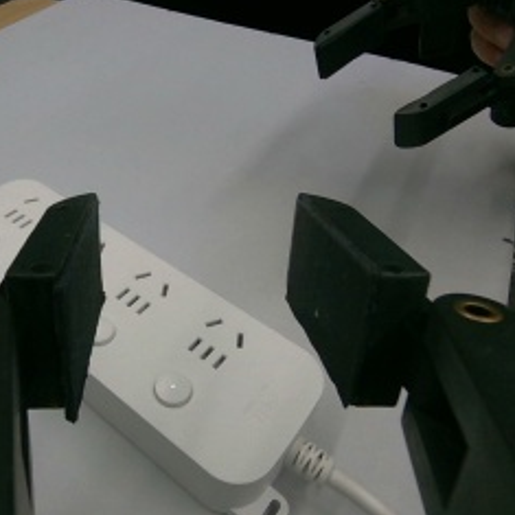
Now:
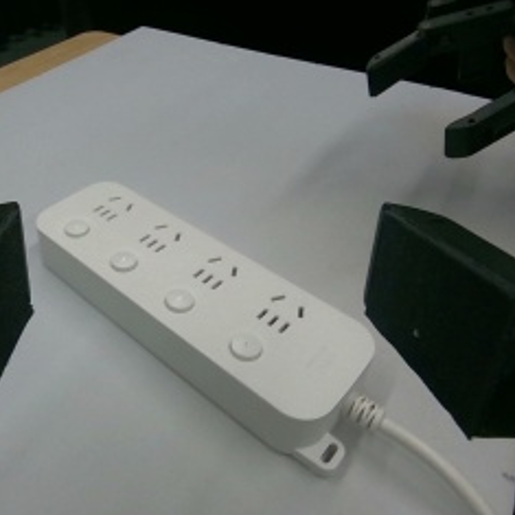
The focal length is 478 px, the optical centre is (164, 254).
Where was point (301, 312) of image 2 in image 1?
[240, 340]
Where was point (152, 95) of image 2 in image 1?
[90, 70]
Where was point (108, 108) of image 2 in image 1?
[39, 86]
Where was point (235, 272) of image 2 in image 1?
[166, 291]
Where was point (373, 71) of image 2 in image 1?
[321, 49]
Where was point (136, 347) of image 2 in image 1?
hidden
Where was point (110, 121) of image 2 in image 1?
[40, 101]
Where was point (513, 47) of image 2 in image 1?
[479, 17]
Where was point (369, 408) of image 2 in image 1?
[316, 459]
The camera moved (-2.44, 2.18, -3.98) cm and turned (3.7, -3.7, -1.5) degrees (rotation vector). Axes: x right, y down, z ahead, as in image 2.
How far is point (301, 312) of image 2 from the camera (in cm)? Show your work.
Same point in image 1: (240, 340)
Lens distortion: small
Corrected for the turn = (240, 340) rotated by (-3.7, 3.7, 1.5) degrees = (271, 376)
Parallax in y = 376 - 312 = 64 px
Pixels from centre = 376 - 254 = 122 px
Depth = (focal length * move down - pixels from centre * move ahead) / parallax = (478 * 2.18 - 122 * (-3.98)) / 64 = (1042.04 - (-485.56)) / 64 = 1527.6 / 64 = 23.9 cm
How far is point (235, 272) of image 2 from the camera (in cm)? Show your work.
Same point in image 1: (166, 291)
Lens distortion: small
Corrected for the turn = (166, 291) rotated by (-3.7, 3.7, 1.5) degrees = (196, 323)
Parallax in y = 323 - 272 = 51 px
Pixels from centre = 323 - 254 = 69 px
Depth = (focal length * move down - pixels from centre * move ahead) / parallax = (478 * 2.18 - 69 * (-3.98)) / 51 = (1042.04 - (-274.62)) / 51 = 1316.66 / 51 = 25.8 cm
